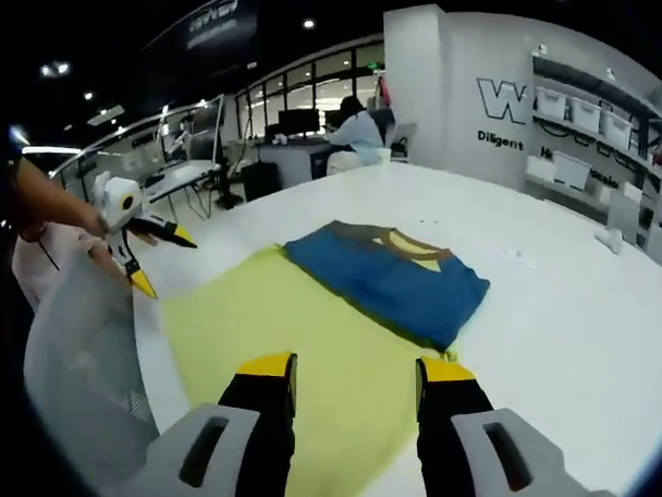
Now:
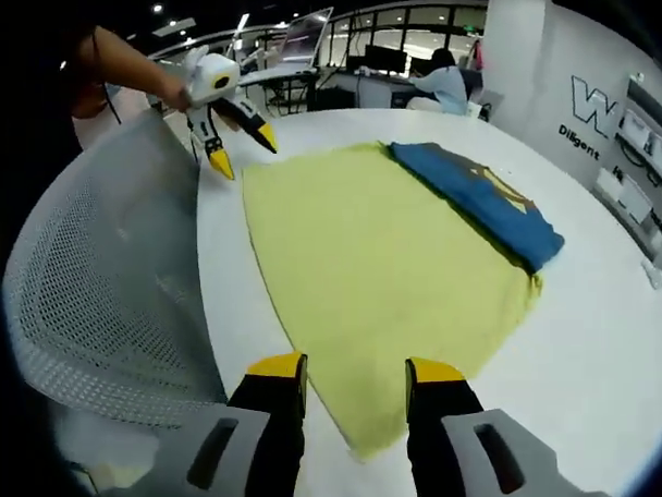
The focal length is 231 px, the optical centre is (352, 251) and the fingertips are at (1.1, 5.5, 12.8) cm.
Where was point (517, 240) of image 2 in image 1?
[423, 317]
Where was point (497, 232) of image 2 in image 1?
[397, 319]
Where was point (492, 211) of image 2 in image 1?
[395, 291]
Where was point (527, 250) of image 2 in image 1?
[435, 325]
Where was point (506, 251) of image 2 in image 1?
[411, 336]
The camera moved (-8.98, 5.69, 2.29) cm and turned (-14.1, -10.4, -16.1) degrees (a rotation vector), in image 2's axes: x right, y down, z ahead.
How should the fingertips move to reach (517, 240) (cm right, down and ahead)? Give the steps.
Same point in image 1: (423, 317)
Lens distortion: too large to triangulate
Estimated depth ≈ 23.4 cm
Right of the camera ≈ 20.5 cm
Down from the camera ≈ -1.4 cm
From the fingertips = (right, down, depth) - fingertips = (20.5, -1.4, 23.4) - (1.1, 5.5, 12.8) = (19.4, -6.9, 10.6) cm
If I closed now, would that point be between the fingertips? no
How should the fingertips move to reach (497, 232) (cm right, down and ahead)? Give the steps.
Same point in image 1: (397, 319)
Lens distortion: too large to triangulate
Estimated depth ≈ 24.0 cm
Right of the camera ≈ 17.5 cm
Down from the camera ≈ -2.3 cm
From the fingertips = (right, down, depth) - fingertips = (17.5, -2.3, 24.0) - (1.1, 5.5, 12.8) = (16.4, -7.8, 11.2) cm
If I closed now, would that point be between the fingertips? no
